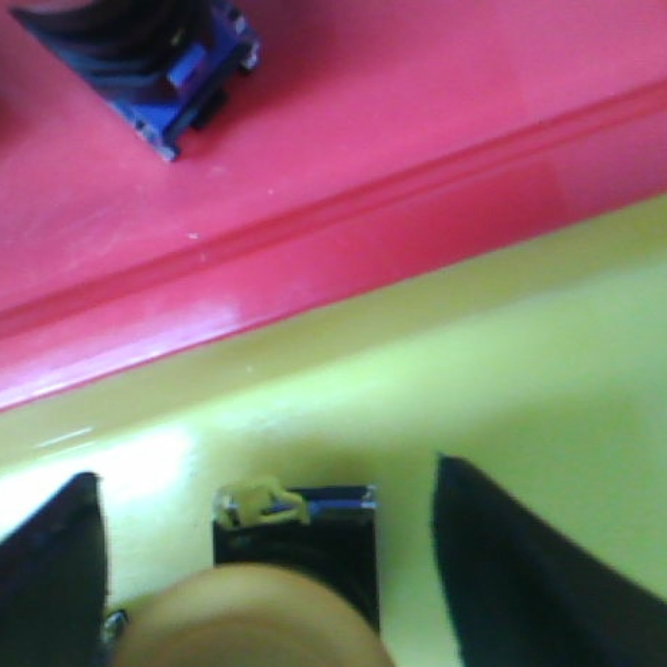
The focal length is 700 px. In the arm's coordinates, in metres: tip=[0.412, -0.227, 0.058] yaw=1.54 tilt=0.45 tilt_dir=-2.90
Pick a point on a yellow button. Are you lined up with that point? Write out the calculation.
Yellow button: pixel (255, 630)
Spot straight below the gripper: (281, 520)
Offset right in the image ≈ 0.000 m
Offset up in the image ≈ -0.006 m
Image right, in the arm's axes = (cos(yaw), sin(yaw)) = (cos(1.54), sin(1.54)) = (0.031, 1.000)
Image up, in the arm's axes = (-sin(yaw), cos(yaw)) = (-1.000, 0.031)
Move = offset right * image right + offset up * image up = 0.000 * (0.031, 1.000) + (-0.006) * (-1.000, 0.031) = (0.006, 0.000) m
Target = tip + move = (0.412, -0.227) + (0.006, 0.000) = (0.418, -0.227) m
Distance to move = sqrt(0.006^2 + 0.000^2) = 0.006 m
Lined up (within 0.02 m)? 0.006 < 0.02, so yes
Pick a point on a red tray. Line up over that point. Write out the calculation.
Red tray: pixel (82, 222)
Spot straight below the gripper: (281, 520)
Offset right in the image ≈ -0.049 m
Offset up in the image ≈ 0.061 m
Image right, in the arm's axes = (cos(yaw), sin(yaw)) = (cos(1.54), sin(1.54)) = (0.031, 1.000)
Image up, in the arm's axes = (-sin(yaw), cos(yaw)) = (-1.000, 0.031)
Move = offset right * image right + offset up * image up = -0.049 * (0.031, 1.000) + 0.061 * (-1.000, 0.031) = (-0.063, -0.047) m
Target = tip + move = (0.412, -0.227) + (-0.063, -0.047) = (0.349, -0.274) m
Distance to move = sqrt((-0.063)^2 + (-0.047)^2) = 0.079 m
Already lined up (within 0.02 m)? 0.079 >= 0.02, so no
